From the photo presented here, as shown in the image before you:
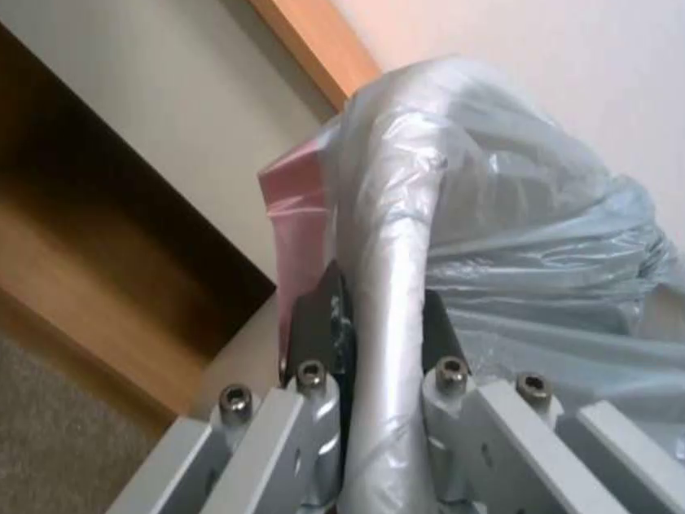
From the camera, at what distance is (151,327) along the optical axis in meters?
0.552

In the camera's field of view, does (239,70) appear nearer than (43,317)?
Yes

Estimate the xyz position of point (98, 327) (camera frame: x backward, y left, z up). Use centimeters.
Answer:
(-49.4, 31.0, -6.7)

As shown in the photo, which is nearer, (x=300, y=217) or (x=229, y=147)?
(x=300, y=217)

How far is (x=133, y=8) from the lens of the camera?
1.018 feet

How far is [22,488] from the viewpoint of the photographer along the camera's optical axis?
423 mm

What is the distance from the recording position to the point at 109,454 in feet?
1.646

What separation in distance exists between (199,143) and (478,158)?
27.5 cm

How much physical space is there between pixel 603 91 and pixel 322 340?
1.822 feet

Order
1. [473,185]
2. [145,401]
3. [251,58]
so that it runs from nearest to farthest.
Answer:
[473,185]
[251,58]
[145,401]

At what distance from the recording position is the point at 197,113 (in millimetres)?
346

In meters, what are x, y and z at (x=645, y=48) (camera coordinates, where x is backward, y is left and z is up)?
(-0.492, -0.370, 0.191)

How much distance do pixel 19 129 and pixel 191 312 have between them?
0.937 ft

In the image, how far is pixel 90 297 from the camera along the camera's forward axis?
1.655 feet

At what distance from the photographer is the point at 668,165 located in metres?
0.563

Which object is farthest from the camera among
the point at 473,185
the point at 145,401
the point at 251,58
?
the point at 145,401

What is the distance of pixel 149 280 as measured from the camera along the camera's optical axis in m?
0.588

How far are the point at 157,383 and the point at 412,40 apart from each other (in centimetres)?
46.9

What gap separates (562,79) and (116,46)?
50.3 centimetres

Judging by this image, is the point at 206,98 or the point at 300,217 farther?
the point at 206,98

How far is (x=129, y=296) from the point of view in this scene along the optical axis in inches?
21.65

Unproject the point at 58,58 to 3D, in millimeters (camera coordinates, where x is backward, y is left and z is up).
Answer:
(-322, 238, 125)

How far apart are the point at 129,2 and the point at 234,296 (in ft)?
1.483
